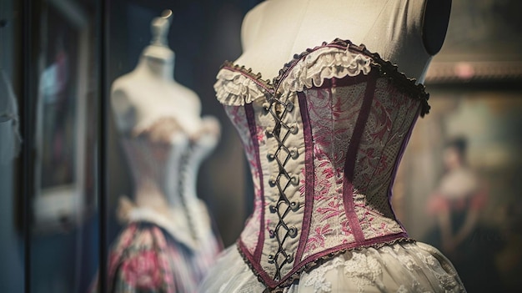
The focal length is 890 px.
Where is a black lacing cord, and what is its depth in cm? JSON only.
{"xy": [278, 181], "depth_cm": 149.1}
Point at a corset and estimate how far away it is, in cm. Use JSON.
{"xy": [319, 154], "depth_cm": 145.2}
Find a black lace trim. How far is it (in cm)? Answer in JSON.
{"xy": [351, 47], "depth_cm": 141.1}
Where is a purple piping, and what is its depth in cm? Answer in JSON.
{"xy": [353, 159], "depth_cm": 143.7}
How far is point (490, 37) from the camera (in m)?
1.751
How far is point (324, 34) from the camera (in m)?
1.471
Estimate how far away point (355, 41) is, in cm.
143.9
